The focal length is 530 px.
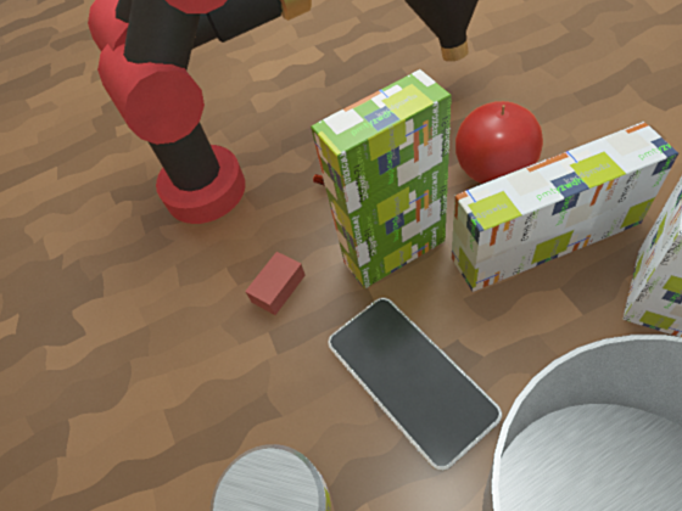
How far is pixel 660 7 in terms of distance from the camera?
67.3 cm

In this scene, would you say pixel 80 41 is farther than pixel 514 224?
Yes

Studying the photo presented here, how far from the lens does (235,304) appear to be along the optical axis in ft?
1.690

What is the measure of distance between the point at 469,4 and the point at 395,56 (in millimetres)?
157

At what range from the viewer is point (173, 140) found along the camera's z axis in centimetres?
48.7

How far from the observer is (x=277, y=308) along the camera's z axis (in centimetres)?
49.9

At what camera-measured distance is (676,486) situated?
37.7 cm

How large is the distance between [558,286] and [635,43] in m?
0.363

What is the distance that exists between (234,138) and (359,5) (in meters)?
0.296

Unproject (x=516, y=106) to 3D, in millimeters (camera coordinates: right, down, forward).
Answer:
(168, -142, 510)

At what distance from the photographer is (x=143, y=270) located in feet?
1.819

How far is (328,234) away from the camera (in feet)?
1.797

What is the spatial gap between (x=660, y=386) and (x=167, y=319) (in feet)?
1.372

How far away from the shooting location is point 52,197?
63.6 cm

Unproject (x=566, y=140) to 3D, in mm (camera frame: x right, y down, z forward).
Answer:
(242, -123, 573)

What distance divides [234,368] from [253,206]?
0.618 feet

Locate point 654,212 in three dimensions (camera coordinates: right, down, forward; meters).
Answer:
(0.297, -0.041, 0.509)

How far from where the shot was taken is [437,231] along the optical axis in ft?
1.645

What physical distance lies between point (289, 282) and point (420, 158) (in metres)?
0.175
